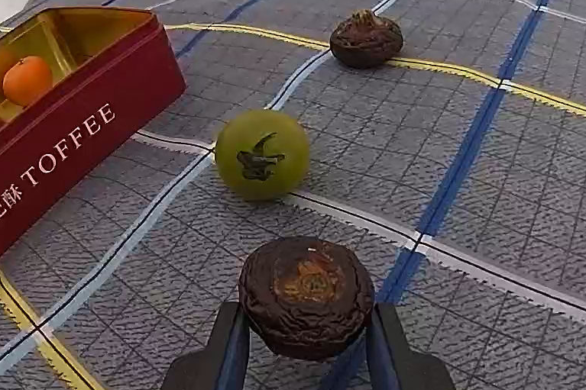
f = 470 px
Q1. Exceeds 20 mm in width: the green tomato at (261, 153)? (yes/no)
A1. yes

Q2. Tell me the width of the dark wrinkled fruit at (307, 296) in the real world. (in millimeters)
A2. 34 mm

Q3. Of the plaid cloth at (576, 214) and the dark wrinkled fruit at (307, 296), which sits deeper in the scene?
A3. the plaid cloth

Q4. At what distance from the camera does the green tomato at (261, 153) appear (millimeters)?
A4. 174 mm

